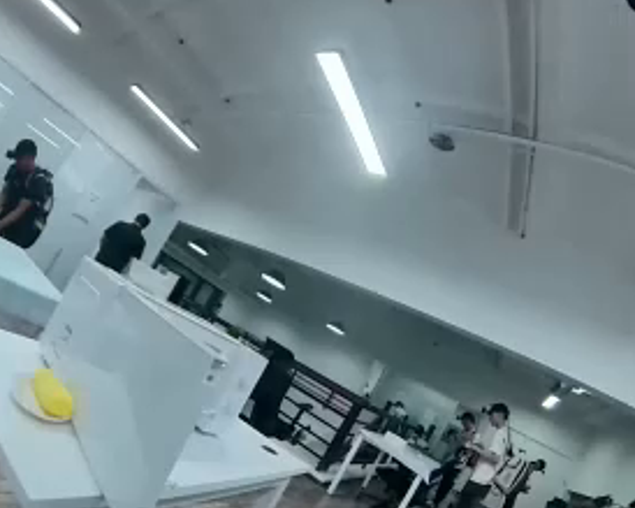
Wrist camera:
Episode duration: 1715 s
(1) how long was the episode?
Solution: The episode lasted 1715 s.
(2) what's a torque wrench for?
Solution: It tightens a bolt or nut to a set torque.
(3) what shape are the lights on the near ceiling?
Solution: long thin bars
(4) quick q: the point at x=154, y=381 under 0.2 m from the cam? Yes or no?
Solution: No.
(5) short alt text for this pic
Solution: Tilted view of a white workspace
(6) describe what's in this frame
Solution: A tilted view of a bright indoor workspace with white tables and panels, a few people standing around, and long lights on the ceiling.
(7) distance from point x=112, y=216 to point x=276, y=305? Reply in plain English.
Solution: Estimated: 3.07 m.
